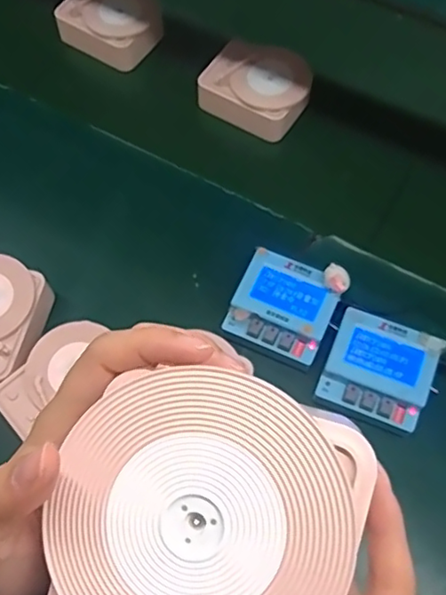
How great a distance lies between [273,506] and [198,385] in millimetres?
45

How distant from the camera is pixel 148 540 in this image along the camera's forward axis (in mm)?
189

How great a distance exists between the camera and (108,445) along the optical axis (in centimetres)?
19.4

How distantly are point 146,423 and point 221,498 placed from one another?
0.115 feet

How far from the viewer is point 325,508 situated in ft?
0.605

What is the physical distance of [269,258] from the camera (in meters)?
0.635

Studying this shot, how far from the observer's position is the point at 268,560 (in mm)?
183

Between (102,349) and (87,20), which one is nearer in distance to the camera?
(102,349)

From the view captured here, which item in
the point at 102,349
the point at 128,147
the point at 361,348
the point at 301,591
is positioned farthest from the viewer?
the point at 128,147

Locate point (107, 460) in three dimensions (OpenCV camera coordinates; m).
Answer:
(-0.039, 0.055, 0.193)

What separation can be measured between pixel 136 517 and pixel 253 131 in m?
0.656

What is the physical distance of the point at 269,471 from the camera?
0.614 ft

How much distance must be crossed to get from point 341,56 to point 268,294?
525 millimetres

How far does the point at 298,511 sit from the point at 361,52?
89.9 centimetres

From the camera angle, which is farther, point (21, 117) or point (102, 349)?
point (21, 117)

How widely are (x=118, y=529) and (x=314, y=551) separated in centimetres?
6.5

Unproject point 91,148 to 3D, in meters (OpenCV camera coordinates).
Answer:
(-0.176, -0.198, 0.789)

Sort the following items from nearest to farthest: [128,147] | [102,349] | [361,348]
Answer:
1. [102,349]
2. [361,348]
3. [128,147]

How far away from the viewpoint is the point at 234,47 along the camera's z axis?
0.788 m

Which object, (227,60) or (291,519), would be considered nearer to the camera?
(291,519)

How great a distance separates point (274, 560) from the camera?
183 mm

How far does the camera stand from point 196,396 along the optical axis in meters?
0.192

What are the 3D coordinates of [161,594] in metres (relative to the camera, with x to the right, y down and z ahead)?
(-0.020, 0.097, 0.186)
